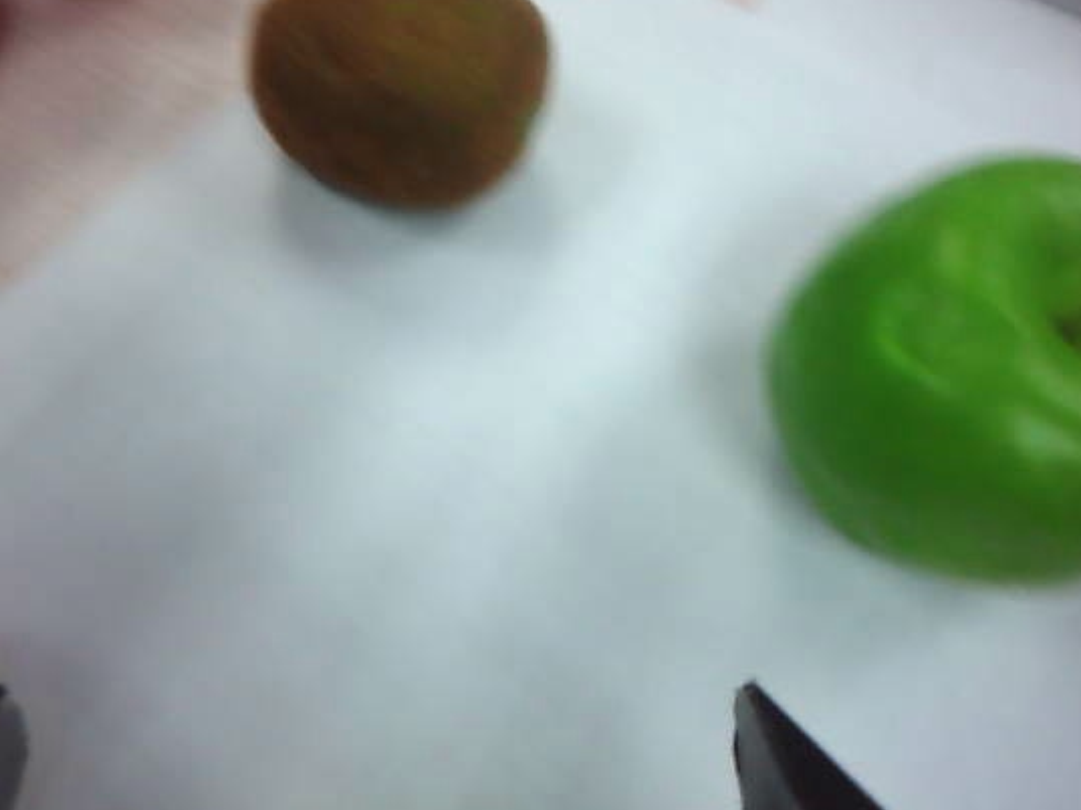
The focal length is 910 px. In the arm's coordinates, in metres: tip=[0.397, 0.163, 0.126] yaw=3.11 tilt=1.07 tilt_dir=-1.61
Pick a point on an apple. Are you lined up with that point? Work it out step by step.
Apple: at (954, 363)
Spot straight below the gripper: (407, 770)
Error right in the image ≈ 0.084 m
Error up in the image ≈ 0.055 m
Image right, in the arm's axes = (cos(yaw), sin(yaw)) = (cos(3.11), sin(3.11)) = (-1.000, 0.032)
Image up, in the arm's axes = (-sin(yaw), cos(yaw)) = (-0.032, -1.000)
Move = error right × image right + error up × image up = 0.084 × (-1.000, 0.032) + 0.055 × (-0.032, -1.000) = (-0.086, -0.052) m
Target = tip + move = (0.397, 0.163) + (-0.086, -0.052) = (0.311, 0.111) m
Length of the move = √((-0.086)² + (-0.052)²) = 0.100 m
Lined up (within 0.02 m)? 0.100 ≥ 0.02, so no
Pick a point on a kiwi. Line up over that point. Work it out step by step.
Kiwi: at (402, 67)
Spot straight below the gripper: (407, 770)
Error right in the image ≈ -0.006 m
Error up in the image ≈ 0.129 m
Image right, in the arm's axes = (cos(yaw), sin(yaw)) = (cos(3.11), sin(3.11)) = (-1.000, 0.032)
Image up, in the arm's axes = (-sin(yaw), cos(yaw)) = (-0.032, -1.000)
Move = error right × image right + error up × image up = -0.006 × (-1.000, 0.032) + 0.129 × (-0.032, -1.000) = (0.002, -0.129) m
Target = tip + move = (0.397, 0.163) + (0.002, -0.129) = (0.399, 0.034) m
Length of the move = √(0.002² + (-0.129)²) = 0.129 m
Lined up already (within 0.02 m)? 0.129 ≥ 0.02, so no
